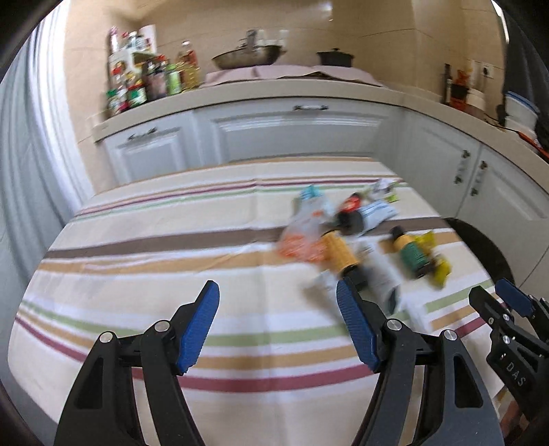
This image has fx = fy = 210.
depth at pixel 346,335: 6.2 inches
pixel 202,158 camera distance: 27.5 inches
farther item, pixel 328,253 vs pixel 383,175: Pixel 383,175
